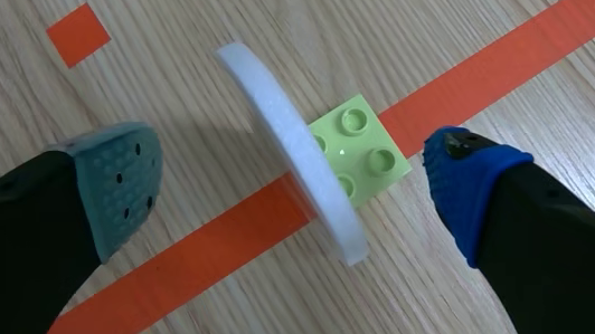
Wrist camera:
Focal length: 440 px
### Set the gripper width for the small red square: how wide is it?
0.8 inches

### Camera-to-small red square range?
7.1 inches

